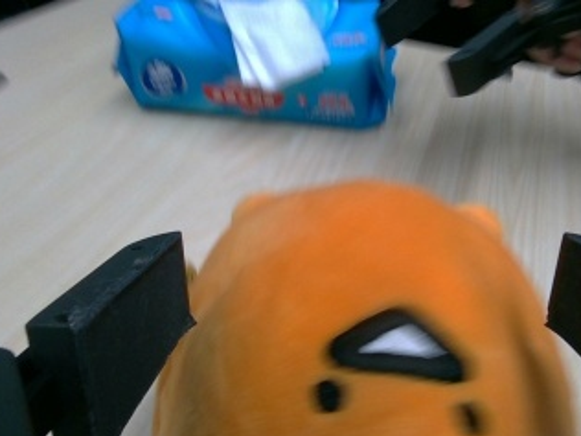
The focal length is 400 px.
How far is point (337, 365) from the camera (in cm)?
9.1
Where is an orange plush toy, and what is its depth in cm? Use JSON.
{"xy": [368, 337], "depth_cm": 8.6}
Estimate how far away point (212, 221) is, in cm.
24.3
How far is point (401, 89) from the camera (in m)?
0.36
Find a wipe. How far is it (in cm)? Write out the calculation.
Location: (282, 56)
Edges: (236, 48), (315, 25)
Size in the image = √((315 − 236)² + (48 − 25)²) = 82 px
Actual size ≈ 5.6 cm
Distance from the camera = focal length × actual size ÷ size in the image = 400 × 5.6 ÷ 82 = 27.3 cm
